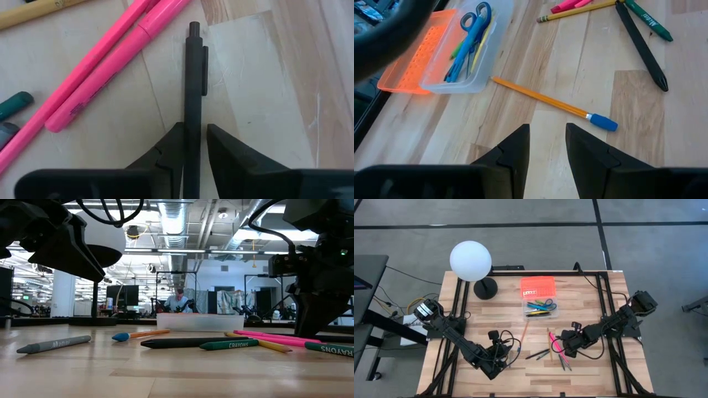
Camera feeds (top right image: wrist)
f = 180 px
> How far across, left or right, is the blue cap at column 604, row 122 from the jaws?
6.0 cm to the right
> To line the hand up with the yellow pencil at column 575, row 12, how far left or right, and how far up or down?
5.5 cm to the right; 9.1 cm up
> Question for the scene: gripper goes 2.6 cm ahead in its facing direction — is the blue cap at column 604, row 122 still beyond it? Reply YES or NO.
YES
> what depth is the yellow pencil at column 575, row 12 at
27.0 cm
